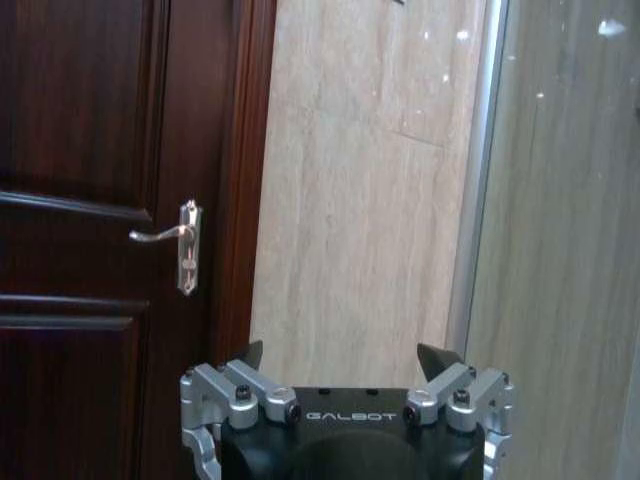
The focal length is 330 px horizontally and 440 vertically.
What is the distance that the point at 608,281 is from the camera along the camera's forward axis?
1080 millimetres

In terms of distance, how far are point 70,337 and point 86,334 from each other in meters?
0.03

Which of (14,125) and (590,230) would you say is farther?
(590,230)

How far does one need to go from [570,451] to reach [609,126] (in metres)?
0.79

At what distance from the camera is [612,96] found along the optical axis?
1005 mm

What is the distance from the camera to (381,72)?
2.364 ft

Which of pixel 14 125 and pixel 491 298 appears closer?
pixel 14 125

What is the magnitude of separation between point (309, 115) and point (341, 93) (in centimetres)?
8.1

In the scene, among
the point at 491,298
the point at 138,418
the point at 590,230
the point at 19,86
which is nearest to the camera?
the point at 19,86

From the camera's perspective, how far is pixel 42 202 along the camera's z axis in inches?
24.18

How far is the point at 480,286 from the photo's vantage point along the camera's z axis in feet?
2.74

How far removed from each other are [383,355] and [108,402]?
23.97 inches

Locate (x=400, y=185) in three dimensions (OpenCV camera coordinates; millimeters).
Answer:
(177, -103, 762)

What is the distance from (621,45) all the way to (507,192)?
56.8 centimetres

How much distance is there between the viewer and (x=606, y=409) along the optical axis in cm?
114.5

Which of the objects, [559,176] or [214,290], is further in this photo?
[559,176]

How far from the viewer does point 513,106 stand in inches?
33.38

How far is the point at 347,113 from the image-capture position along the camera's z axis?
70.1 cm

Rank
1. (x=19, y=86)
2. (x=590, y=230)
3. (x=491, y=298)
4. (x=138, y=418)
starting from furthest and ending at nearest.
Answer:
(x=590, y=230) > (x=491, y=298) > (x=138, y=418) > (x=19, y=86)

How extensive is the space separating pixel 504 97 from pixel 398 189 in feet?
1.14

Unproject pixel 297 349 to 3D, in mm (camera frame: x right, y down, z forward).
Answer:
(-59, 172, 708)

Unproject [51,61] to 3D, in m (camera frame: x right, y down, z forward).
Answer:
(-0.507, -0.254, 0.602)

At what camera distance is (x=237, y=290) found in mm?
634
